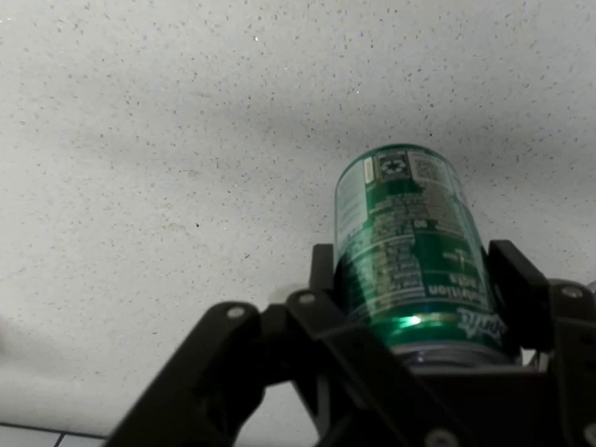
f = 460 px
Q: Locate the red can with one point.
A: This image doesn't seem to have a red can in it.
Q: So how far is pixel [17, 99] from pixel [563, 97], in cm?
A: 43.1 cm
Q: Pixel [359, 302] is it farther from camera than pixel [417, 119]?
A: no
Q: At which pixel can you see a green can, and how far away, in cm?
A: [405, 211], 14.6 cm
